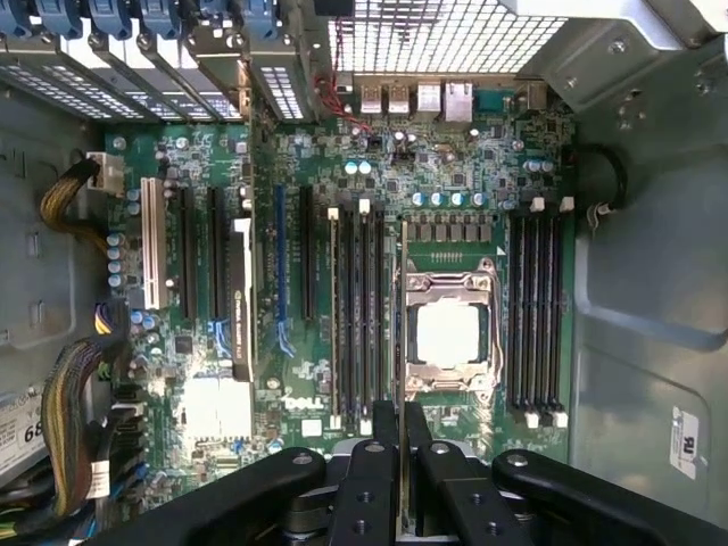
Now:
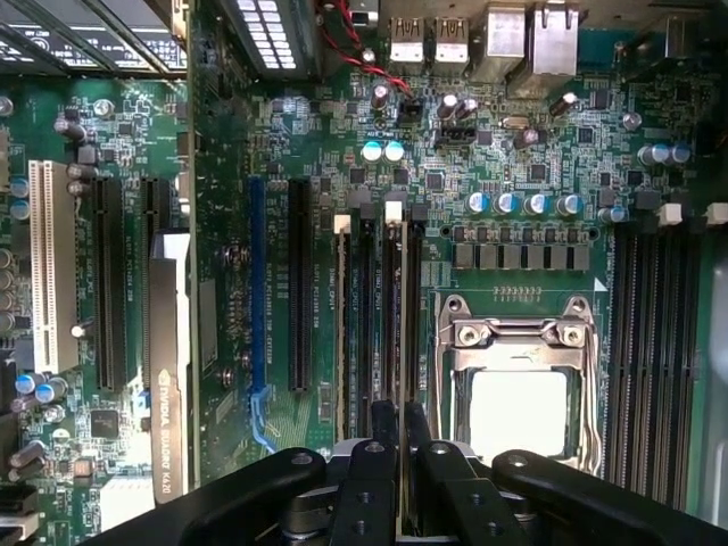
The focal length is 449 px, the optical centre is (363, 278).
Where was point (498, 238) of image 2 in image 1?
[434, 221]
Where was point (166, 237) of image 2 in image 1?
[236, 221]
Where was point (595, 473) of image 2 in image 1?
[499, 372]
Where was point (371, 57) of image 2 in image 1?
[349, 109]
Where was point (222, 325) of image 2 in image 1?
[265, 276]
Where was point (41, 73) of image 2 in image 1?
[142, 122]
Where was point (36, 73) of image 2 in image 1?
[140, 122]
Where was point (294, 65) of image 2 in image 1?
[301, 116]
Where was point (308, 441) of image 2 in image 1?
[314, 356]
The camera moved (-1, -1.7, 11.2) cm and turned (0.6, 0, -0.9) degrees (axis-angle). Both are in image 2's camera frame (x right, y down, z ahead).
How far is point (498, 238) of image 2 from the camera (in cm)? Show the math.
In image 1: (434, 221)
Lens distortion: small
Corrected for the turn = (434, 221) rotated by (-0.6, 0, 0.9) degrees = (435, 227)
Disparity in x = 435 - 498 = -63 px
Pixels from centre = 435 - 363 = 72 px
Depth = (focal length · move right - pixels from centre · move ahead) / disparity = (449 · (-1) - 72 · 11.2) / (-63) = (-449 - 806.4) / (-63) = -1255.4 / (-63) = 19.9 cm
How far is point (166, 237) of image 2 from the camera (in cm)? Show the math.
In image 1: (236, 221)
Lens distortion: small
Corrected for the turn = (236, 221) rotated by (-0.6, 0, 0.9) degrees = (237, 224)
Disparity in x = 237 - 166 = 71 px
Pixels from centre = 237 - 363 = -126 px
Depth = (focal length · move right - pixels from centre · move ahead) / disparity = (449 · (-1) - (-126) · 11.2) / 71 = (-449 - (-1411.2)) / 71 = 962.2 / 71 = 13.6 cm
